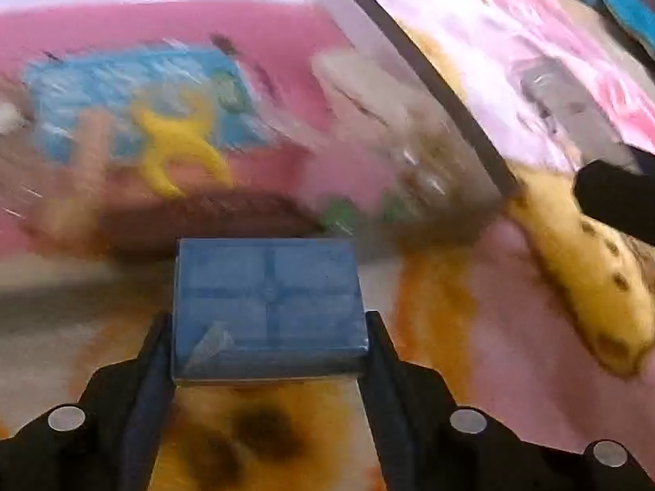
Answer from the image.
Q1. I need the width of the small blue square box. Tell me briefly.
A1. Just about 4.1 centimeters.

